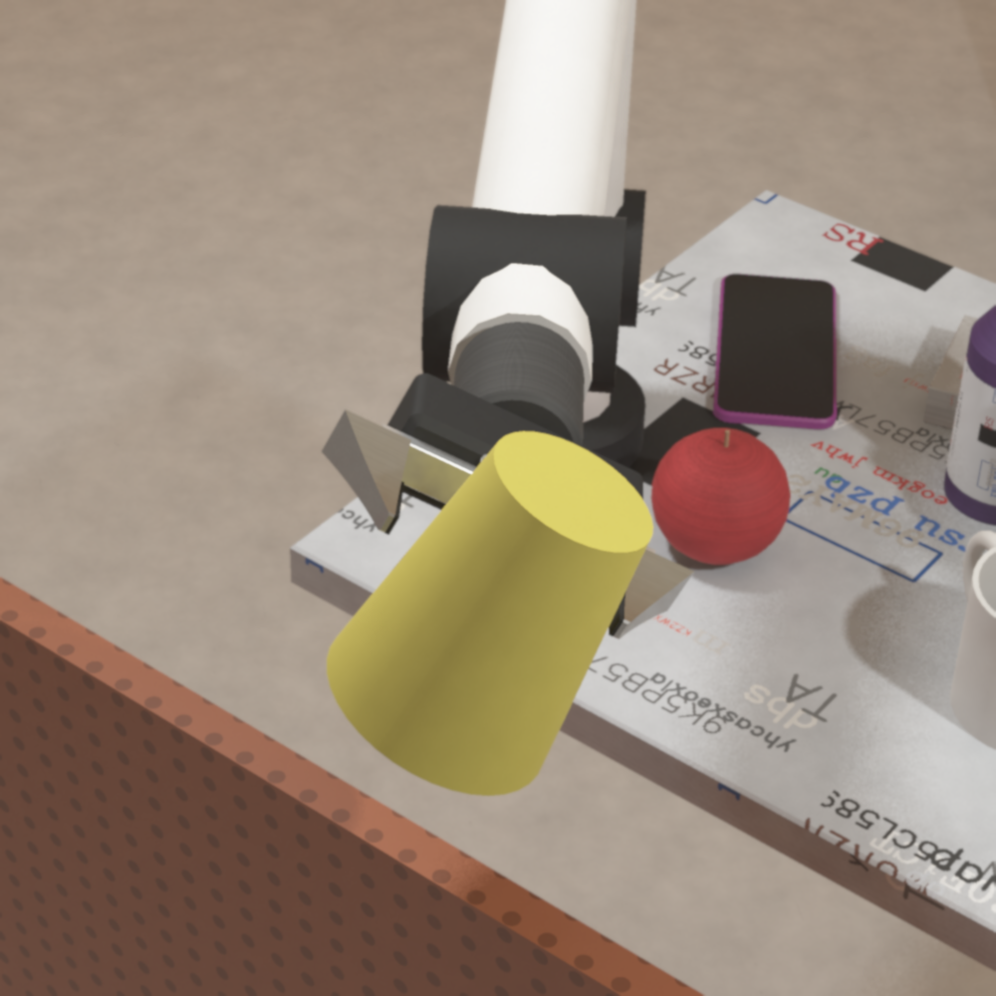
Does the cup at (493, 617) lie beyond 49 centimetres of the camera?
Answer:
yes
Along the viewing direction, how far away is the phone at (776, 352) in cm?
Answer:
about 157 centimetres
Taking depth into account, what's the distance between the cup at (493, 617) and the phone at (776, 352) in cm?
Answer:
about 74 centimetres
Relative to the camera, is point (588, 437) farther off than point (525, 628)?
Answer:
yes
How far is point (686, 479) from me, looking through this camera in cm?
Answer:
about 138 centimetres
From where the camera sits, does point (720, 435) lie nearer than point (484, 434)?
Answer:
no
